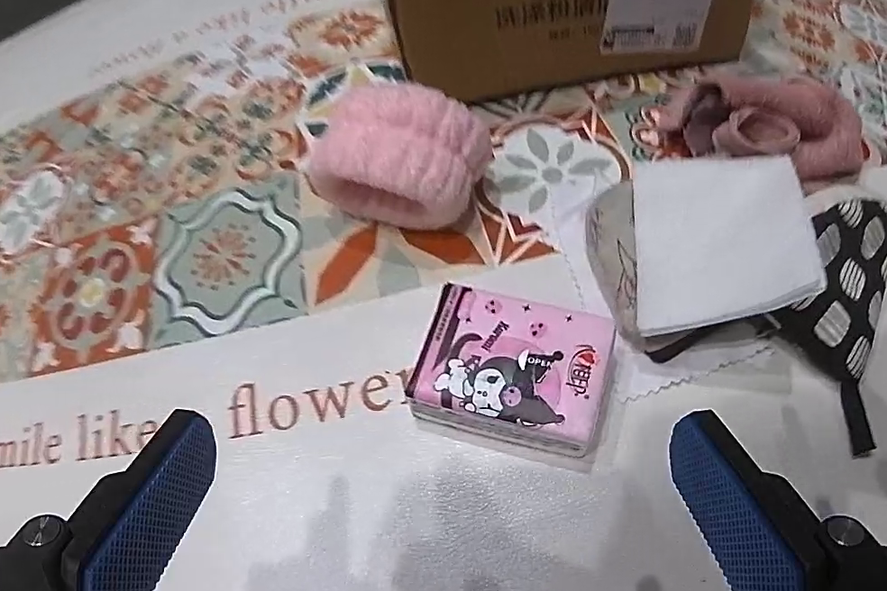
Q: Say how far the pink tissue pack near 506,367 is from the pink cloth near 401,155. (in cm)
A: approximately 10.0 cm
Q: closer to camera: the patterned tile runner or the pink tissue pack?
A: the pink tissue pack
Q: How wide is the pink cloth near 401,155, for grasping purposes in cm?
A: approximately 7.3 cm
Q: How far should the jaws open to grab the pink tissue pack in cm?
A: approximately 7.1 cm
